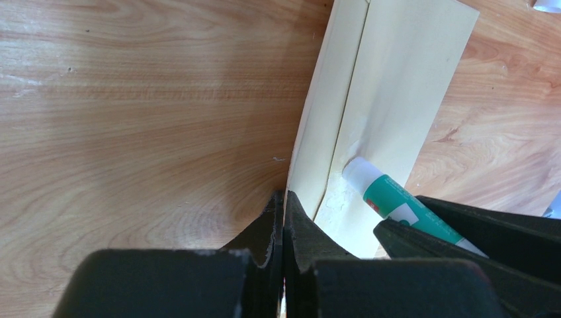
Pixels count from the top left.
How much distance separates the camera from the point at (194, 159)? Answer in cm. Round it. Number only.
12

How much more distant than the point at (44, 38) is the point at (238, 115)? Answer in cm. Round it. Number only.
4

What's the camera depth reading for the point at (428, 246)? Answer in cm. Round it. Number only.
12

